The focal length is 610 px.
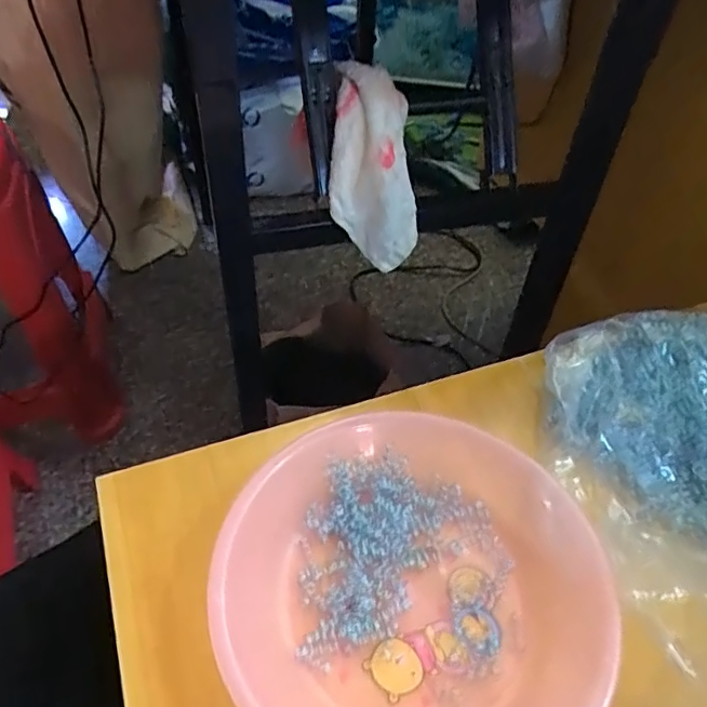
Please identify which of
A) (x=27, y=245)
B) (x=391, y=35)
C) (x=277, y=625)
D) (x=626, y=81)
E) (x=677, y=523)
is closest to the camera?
(x=277, y=625)

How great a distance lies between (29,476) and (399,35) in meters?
1.660

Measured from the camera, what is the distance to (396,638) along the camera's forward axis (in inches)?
11.98

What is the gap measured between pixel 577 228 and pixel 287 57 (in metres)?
0.982

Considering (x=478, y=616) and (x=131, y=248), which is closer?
(x=478, y=616)

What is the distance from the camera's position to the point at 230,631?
0.281 metres

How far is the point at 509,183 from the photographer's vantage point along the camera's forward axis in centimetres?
60.2

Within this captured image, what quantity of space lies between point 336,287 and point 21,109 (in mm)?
697

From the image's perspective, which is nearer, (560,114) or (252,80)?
(560,114)

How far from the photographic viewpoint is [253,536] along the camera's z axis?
0.317m

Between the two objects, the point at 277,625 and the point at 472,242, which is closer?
the point at 277,625

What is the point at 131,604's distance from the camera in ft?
1.072

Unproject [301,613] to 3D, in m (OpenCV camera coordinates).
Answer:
(-0.027, 0.134, 0.314)

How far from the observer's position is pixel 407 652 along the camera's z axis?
0.302 metres

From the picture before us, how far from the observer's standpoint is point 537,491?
350 mm

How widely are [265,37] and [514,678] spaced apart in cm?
139.3

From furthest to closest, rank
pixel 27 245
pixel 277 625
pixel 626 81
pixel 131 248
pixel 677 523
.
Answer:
pixel 131 248
pixel 27 245
pixel 626 81
pixel 677 523
pixel 277 625

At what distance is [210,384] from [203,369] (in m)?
0.041

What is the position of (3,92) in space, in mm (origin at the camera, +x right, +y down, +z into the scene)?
(-675, -504, 1177)

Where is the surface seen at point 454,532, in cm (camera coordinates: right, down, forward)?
(5.8, 10.2, 34.8)

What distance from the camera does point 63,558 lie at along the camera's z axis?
43.0 cm

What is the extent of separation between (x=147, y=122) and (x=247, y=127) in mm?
278

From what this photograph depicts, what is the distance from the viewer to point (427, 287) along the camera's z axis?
1402 mm
